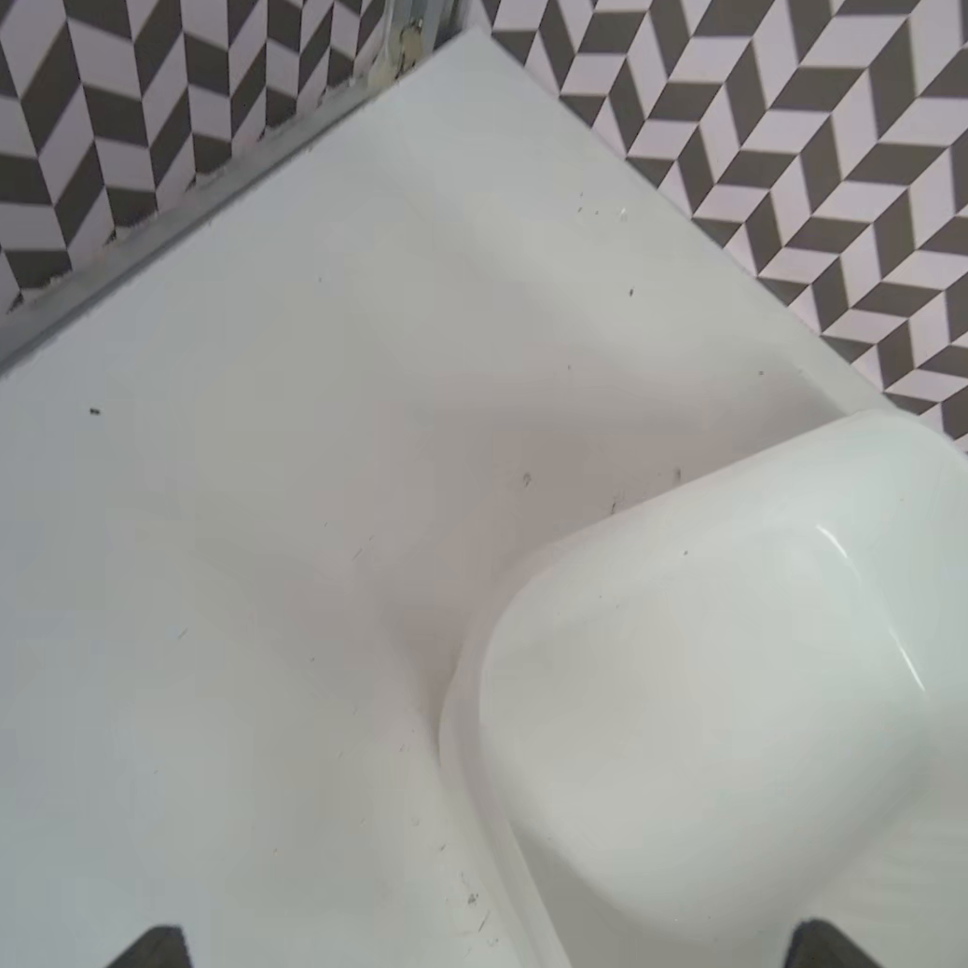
The off-center distance of the white tray at [769, 712] from the gripper centerline is 13.3 centimetres right.
Moving straight along its axis, the tool tip reaches the level of the white tray at [769, 712] after 15.1 centimetres.
